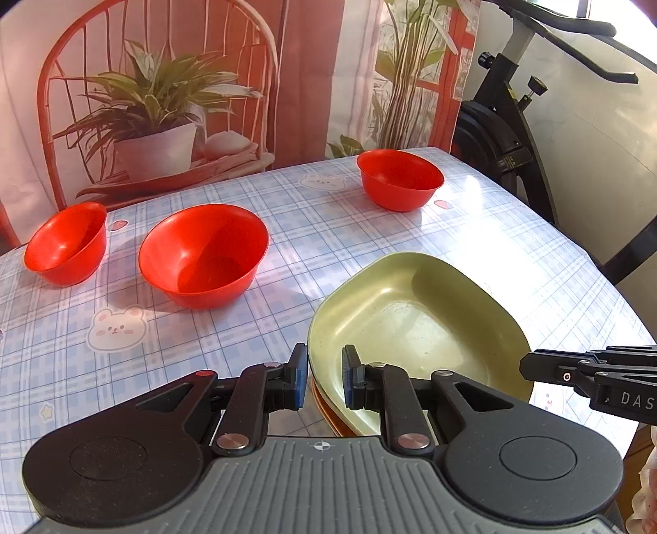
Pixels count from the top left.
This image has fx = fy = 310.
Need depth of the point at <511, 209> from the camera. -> approximately 44.0 centimetres
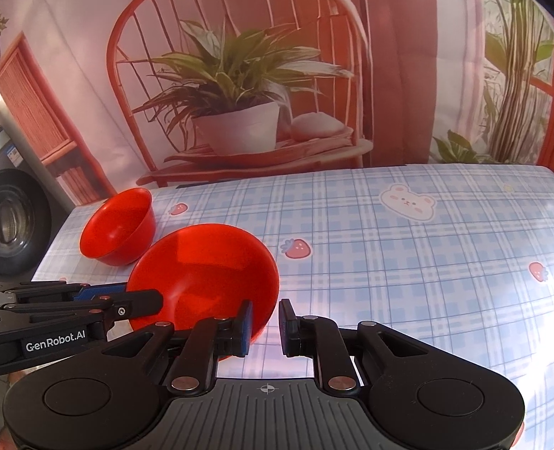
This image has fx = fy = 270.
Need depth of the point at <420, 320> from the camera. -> approximately 18.8 centimetres
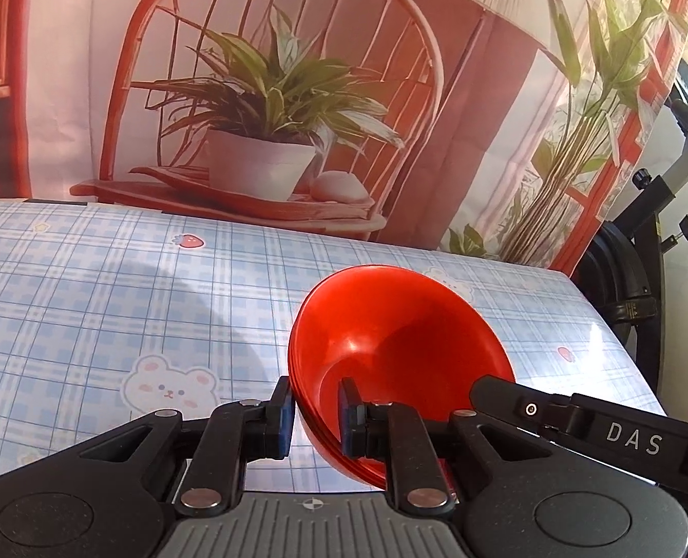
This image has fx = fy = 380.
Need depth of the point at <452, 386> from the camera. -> approximately 20.1 centimetres
